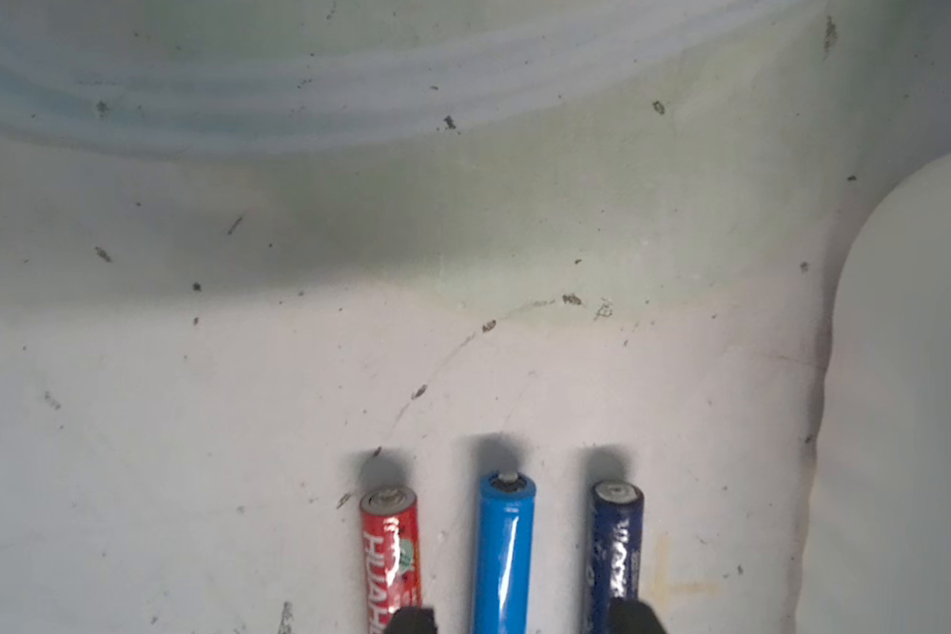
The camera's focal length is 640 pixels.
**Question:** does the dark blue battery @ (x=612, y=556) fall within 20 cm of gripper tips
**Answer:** yep

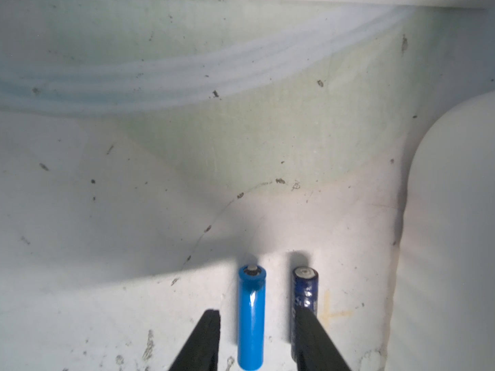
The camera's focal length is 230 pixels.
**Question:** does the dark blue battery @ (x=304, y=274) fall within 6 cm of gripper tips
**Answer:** yep

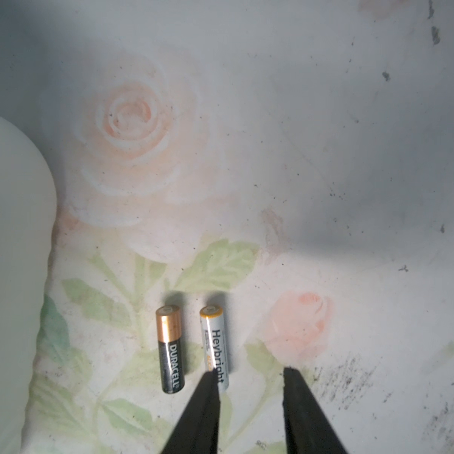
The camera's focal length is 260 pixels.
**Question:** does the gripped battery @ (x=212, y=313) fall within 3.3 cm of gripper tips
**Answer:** nope

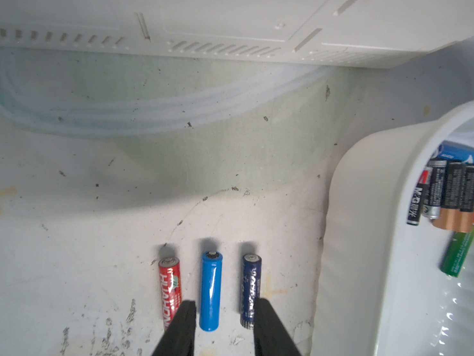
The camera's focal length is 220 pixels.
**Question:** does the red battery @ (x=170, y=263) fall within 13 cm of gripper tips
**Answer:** yep

